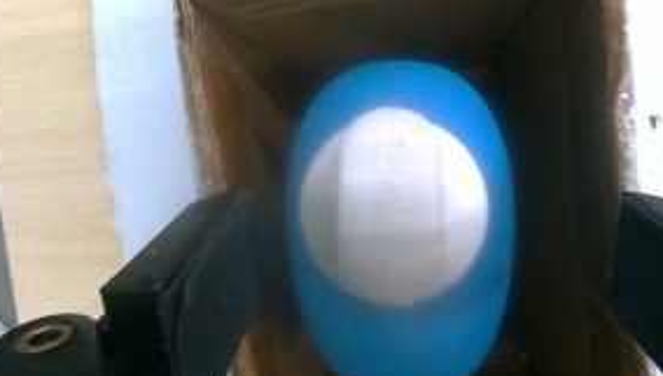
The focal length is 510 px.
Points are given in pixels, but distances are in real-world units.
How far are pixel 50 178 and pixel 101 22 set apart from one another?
101mm

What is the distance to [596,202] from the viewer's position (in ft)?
0.39

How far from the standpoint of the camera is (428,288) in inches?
4.56

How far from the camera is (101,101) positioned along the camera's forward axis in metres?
0.32

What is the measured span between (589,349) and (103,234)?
11.13 inches

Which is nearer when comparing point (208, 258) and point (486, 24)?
point (208, 258)

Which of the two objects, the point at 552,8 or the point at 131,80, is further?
the point at 131,80

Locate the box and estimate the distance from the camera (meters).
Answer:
[577, 64], 0.122 meters

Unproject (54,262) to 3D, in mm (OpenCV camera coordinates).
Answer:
(-170, 47, 332)

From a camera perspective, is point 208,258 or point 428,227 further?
point 428,227

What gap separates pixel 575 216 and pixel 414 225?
5.4 centimetres

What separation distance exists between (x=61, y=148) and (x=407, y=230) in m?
0.28

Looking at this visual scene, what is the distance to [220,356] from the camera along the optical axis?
0.08 m

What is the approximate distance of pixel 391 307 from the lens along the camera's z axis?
106 mm

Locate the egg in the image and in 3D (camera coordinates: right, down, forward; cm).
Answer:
(433, 209), at (2.2, 0.5, 10.7)

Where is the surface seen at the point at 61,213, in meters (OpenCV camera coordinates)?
(-0.164, 0.016, 0.330)

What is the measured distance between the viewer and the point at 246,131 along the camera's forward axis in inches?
5.75

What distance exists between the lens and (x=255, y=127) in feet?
0.50

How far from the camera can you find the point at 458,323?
0.12 metres
